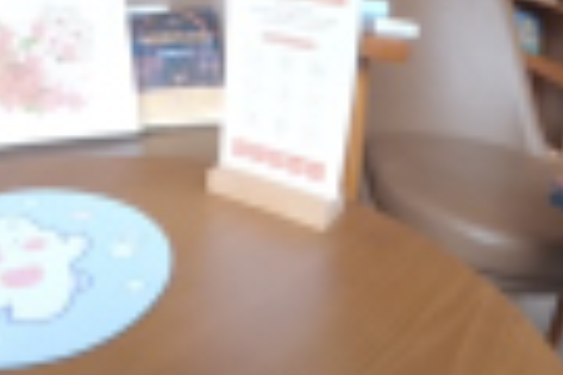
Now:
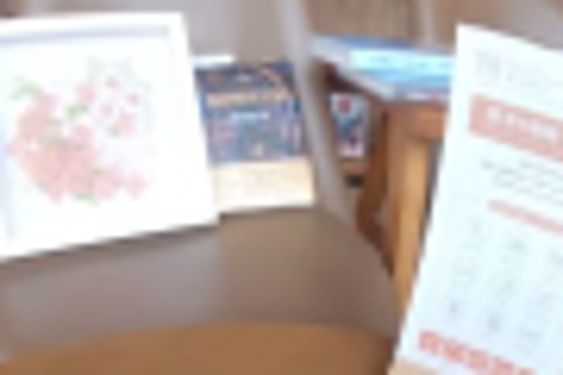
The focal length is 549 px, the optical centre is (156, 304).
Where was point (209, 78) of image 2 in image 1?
[144, 21]
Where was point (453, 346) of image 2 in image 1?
[257, 149]
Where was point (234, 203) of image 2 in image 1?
[157, 120]
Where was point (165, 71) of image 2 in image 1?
[105, 14]
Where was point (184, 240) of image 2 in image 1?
[111, 144]
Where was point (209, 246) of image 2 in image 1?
[133, 150]
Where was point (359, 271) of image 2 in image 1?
hidden
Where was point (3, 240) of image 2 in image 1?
out of view
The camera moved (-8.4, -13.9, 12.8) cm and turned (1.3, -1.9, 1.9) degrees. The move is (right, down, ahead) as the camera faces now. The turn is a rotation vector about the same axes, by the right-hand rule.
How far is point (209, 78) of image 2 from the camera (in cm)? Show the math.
Same point in image 1: (144, 21)
Lens distortion: too large to triangulate
Estimated depth ≈ 72.5 cm
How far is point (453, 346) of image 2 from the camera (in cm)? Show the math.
Same point in image 1: (257, 149)
Lens distortion: too large to triangulate
Estimated depth ≈ 28.4 cm
